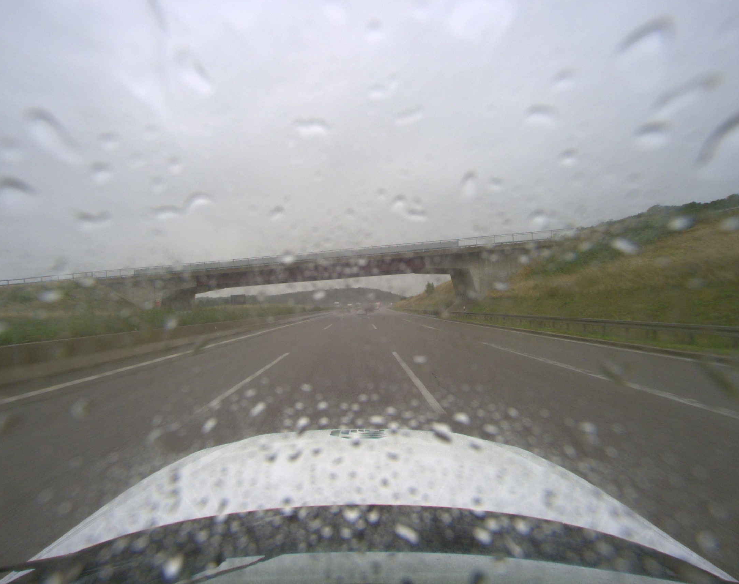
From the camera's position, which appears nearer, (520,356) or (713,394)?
(713,394)

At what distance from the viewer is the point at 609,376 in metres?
7.10

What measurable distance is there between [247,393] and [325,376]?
5.80ft

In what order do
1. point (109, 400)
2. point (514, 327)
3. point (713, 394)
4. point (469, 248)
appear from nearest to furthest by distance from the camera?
point (109, 400) < point (713, 394) < point (514, 327) < point (469, 248)

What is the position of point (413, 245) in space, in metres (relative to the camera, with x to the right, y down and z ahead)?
(5.70, -6.04, 44.76)

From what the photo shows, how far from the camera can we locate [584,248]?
121 ft

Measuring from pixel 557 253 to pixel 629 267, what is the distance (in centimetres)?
1601

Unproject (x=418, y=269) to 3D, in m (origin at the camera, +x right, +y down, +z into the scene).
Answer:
(7.37, -3.30, 51.70)

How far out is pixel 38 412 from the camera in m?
4.50

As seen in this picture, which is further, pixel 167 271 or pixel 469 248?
pixel 167 271

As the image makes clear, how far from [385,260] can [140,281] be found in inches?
1459

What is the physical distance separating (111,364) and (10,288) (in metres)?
56.9

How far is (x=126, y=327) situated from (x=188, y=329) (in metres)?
2.89

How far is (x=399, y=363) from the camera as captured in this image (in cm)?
860

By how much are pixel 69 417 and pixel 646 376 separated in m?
10.2

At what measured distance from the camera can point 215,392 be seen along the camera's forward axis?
19.0 ft

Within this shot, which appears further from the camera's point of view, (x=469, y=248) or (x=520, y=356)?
(x=469, y=248)

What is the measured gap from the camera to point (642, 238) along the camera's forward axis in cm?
3209

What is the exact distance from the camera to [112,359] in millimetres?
9230

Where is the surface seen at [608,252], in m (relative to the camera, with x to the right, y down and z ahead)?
(22.35, -3.64, 32.54)

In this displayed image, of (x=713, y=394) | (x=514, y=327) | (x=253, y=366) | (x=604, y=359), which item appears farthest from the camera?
(x=514, y=327)

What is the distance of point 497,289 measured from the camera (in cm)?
3994

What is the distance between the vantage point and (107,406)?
16.5ft
